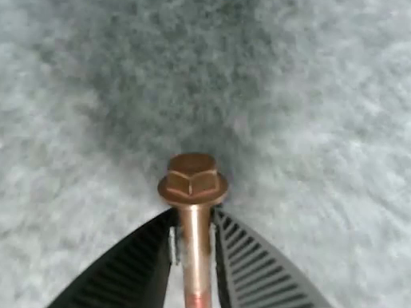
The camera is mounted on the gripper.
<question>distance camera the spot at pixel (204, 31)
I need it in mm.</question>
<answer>about 119 mm</answer>
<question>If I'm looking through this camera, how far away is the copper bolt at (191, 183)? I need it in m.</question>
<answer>about 0.113 m</answer>
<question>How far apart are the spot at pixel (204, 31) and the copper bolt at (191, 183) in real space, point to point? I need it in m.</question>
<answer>about 0.050 m</answer>
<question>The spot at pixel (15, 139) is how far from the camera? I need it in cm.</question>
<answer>about 12.0 cm</answer>
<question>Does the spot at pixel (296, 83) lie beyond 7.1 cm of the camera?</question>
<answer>yes</answer>
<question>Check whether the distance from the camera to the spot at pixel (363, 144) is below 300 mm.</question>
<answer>yes</answer>
